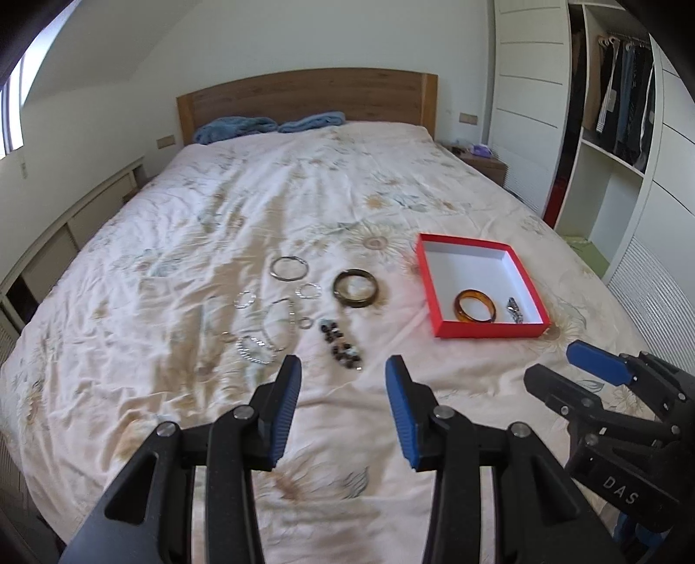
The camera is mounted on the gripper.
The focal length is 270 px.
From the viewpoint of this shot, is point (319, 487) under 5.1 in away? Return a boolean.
false
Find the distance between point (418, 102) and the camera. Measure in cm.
It's roughly 150.2 cm from the lens.
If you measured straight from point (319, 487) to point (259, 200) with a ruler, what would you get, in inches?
27.9 in
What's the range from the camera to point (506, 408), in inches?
Its depth is about 10.3 in.
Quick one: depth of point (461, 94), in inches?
Around 58.6 in.
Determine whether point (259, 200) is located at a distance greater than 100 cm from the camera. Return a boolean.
false
